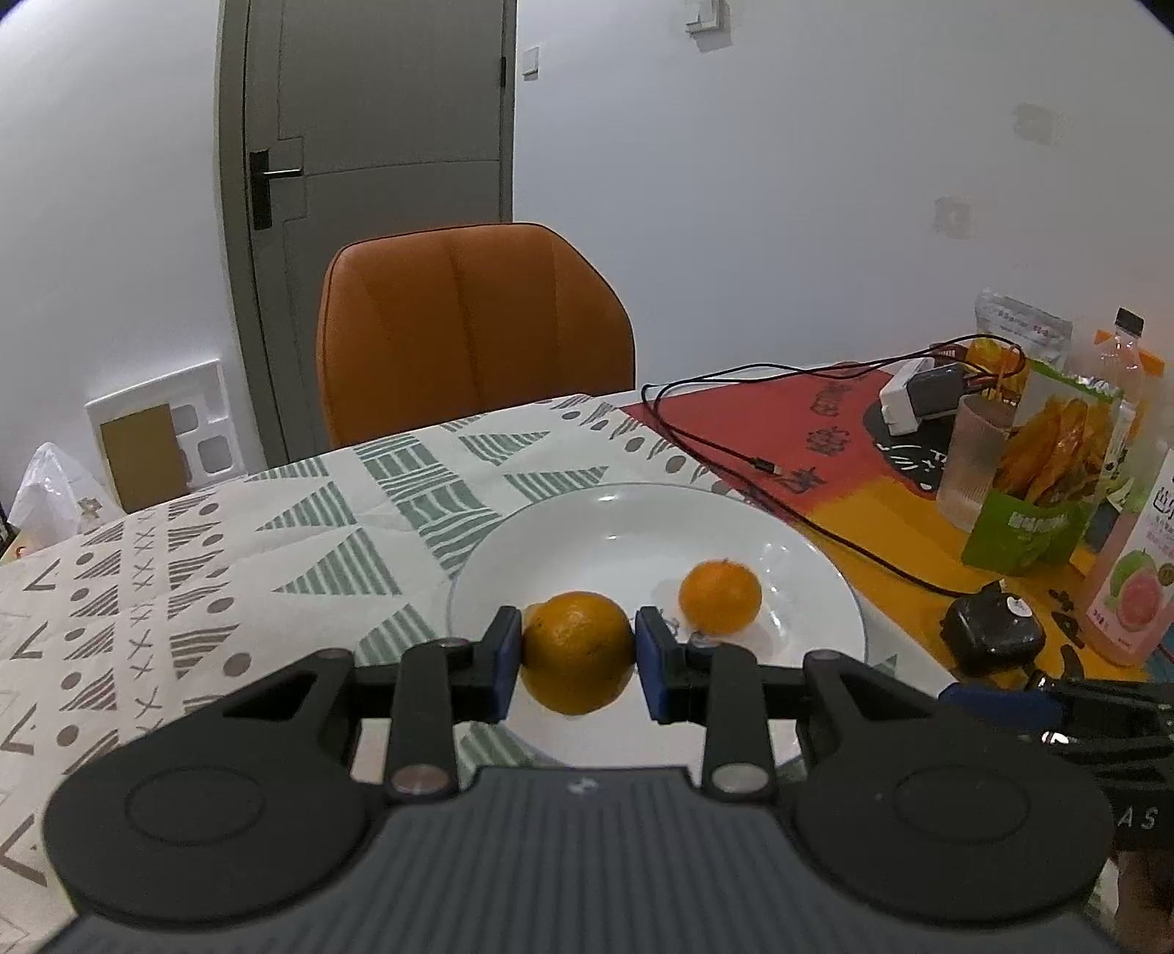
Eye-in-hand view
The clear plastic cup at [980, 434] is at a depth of 333 millimeters.
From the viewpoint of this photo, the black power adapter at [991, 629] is 252 millimeters away.
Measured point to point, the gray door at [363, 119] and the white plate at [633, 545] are 1523 millimeters apart.
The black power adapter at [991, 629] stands 26 millimeters high.
